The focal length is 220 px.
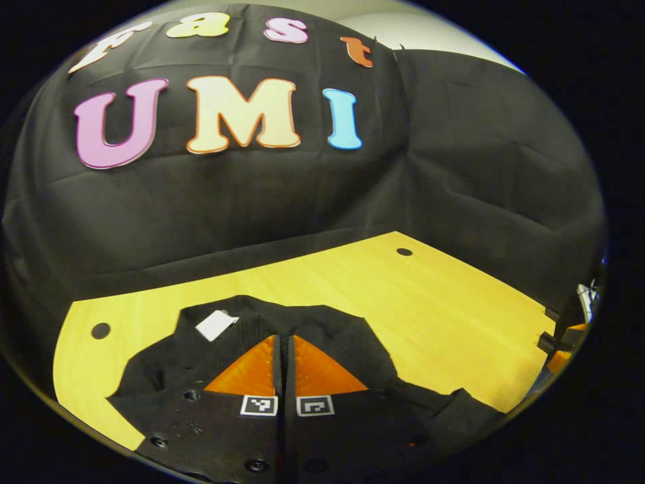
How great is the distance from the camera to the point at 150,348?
19.5 centimetres

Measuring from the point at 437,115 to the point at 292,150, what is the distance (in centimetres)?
63.9

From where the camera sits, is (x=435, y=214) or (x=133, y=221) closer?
(x=133, y=221)

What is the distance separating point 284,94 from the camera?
19.43 inches

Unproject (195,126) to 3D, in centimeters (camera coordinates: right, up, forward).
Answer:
(-31.4, 34.8, 40.3)

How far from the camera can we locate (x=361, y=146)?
680 mm

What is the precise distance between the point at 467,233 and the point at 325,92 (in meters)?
0.910

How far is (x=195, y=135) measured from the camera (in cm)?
41.3

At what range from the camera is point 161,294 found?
34.0cm

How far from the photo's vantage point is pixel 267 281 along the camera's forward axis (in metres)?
0.439

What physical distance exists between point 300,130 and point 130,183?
1.725 feet

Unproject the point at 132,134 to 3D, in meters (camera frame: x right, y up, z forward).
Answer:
(-0.464, 0.325, 0.304)

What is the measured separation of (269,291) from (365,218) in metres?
0.520

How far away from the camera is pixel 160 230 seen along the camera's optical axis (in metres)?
0.459

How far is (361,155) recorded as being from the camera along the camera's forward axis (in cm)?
69.3

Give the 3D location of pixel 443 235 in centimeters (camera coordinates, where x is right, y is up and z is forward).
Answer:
(55.6, 3.3, 85.7)

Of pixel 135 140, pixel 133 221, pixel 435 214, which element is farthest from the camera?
pixel 435 214

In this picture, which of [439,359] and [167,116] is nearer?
[439,359]

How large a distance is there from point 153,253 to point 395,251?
2.314 ft

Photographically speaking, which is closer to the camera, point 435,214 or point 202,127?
point 202,127

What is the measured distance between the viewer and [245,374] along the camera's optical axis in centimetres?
8.4

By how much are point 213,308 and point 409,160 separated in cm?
86.3

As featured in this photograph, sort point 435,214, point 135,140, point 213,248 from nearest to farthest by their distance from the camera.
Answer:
point 135,140 < point 213,248 < point 435,214
